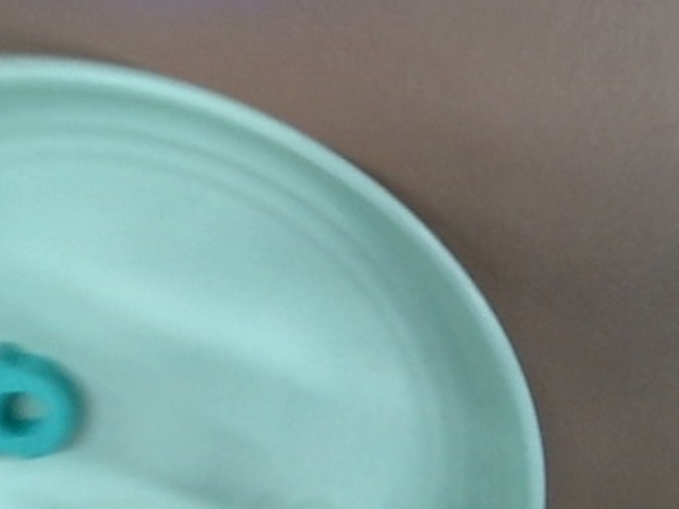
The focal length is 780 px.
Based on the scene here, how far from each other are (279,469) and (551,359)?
68 mm

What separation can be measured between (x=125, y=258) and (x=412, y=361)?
65 mm

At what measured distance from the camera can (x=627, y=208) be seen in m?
0.17

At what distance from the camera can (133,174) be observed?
15.6 cm

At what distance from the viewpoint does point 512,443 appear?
0.16 metres

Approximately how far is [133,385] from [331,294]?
51 mm

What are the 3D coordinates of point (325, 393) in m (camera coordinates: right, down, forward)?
(-0.003, 0.032, 0.176)

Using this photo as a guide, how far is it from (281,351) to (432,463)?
4.3cm

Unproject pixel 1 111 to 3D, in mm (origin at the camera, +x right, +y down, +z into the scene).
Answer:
(-62, -26, 139)

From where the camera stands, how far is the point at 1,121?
0.14 meters

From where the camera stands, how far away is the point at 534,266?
0.577ft

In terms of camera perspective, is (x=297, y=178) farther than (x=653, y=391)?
No

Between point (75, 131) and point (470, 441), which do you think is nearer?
point (75, 131)

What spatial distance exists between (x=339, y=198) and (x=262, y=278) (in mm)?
27

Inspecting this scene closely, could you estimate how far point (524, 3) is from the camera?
158 mm

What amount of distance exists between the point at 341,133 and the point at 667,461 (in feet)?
0.37

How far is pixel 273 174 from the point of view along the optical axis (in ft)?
0.50

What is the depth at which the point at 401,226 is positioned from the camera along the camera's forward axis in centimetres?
15.0

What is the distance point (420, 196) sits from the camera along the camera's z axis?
0.555 ft

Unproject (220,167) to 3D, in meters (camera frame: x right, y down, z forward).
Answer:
(-0.024, -0.017, 0.155)
